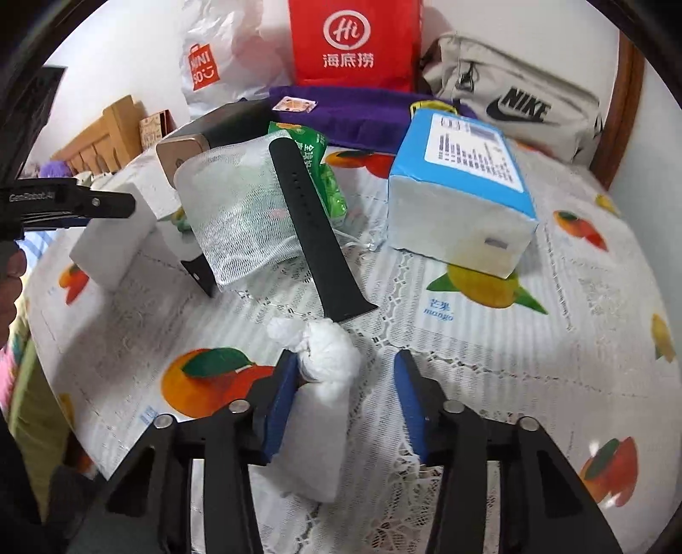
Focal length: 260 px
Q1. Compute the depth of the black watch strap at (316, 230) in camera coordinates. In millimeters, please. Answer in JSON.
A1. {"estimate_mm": 148}

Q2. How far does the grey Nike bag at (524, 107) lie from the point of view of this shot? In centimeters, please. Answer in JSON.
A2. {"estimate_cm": 28.0}

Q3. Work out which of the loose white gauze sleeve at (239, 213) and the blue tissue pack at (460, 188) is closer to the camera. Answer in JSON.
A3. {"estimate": "blue tissue pack"}

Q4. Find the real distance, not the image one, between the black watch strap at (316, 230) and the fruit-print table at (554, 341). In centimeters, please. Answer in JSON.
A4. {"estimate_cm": 16.4}

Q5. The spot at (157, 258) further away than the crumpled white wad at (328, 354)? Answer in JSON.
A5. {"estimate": true}

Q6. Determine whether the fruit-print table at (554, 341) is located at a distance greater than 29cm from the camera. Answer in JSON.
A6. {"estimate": false}

